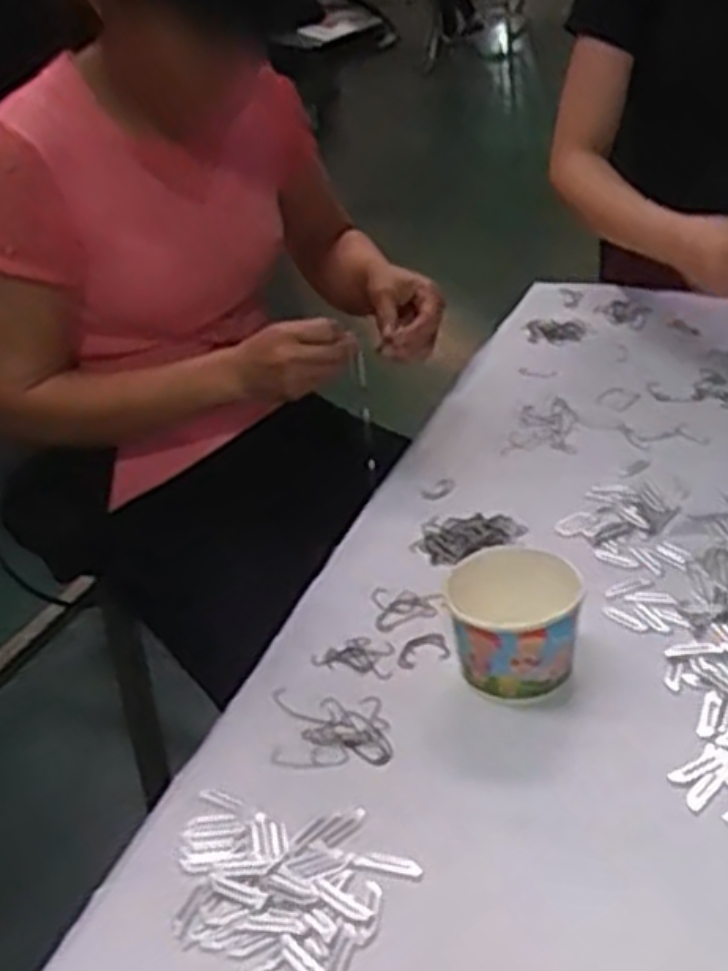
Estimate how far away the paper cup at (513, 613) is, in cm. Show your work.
Endpoints: (513, 545), (513, 700)
True size ~ 10.9 cm
Size in pixels = 700 - 545 = 155 px
Focal length ~ 1080 px
Distance from the camera = focal length * true size / size in pixels = 1080 * 10.9 / 155 = 75.9 cm
